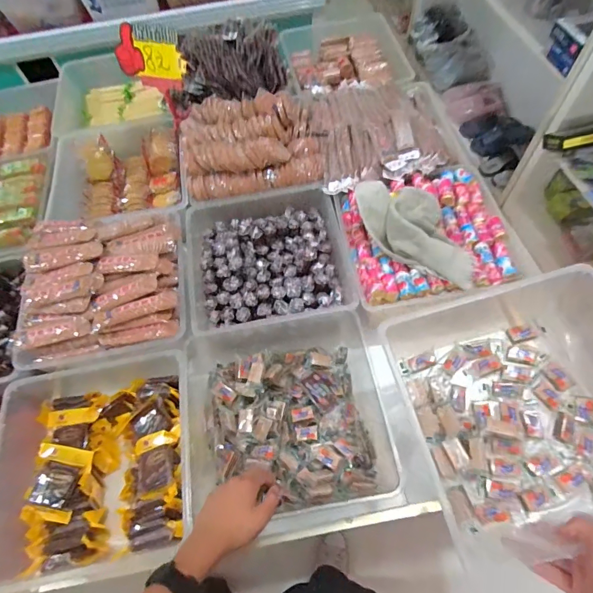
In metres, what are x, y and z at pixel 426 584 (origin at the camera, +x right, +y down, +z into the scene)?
(0.353, 0.783, 1.072)

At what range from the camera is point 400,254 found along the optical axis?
0.670m

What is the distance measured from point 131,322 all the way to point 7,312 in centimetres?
34.3

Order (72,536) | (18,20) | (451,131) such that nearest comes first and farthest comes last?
(72,536) → (18,20) → (451,131)

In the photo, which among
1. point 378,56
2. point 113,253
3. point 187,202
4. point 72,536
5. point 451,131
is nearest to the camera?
point 72,536

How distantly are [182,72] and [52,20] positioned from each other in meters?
0.875

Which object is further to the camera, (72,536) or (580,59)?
(580,59)

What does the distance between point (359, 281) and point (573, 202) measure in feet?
3.632

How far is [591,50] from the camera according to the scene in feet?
3.435

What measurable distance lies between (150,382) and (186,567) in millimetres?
359

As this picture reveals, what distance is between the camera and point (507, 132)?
1.554 m

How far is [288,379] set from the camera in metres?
0.720

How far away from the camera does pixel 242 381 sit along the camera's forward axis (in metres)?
0.690

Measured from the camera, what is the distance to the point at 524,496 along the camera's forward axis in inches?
19.92

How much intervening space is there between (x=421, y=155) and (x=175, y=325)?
1.822 ft

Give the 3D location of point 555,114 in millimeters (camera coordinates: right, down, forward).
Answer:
(792, -556, 1205)

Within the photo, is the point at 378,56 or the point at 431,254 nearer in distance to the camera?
the point at 431,254

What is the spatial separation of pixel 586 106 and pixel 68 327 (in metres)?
1.461

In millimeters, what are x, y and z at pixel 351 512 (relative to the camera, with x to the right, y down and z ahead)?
(89, 348, 635)

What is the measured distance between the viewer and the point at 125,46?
0.731 m

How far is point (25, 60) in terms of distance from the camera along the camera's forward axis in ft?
4.443

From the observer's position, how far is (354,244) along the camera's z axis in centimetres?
73.7

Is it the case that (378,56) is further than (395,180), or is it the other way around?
(378,56)
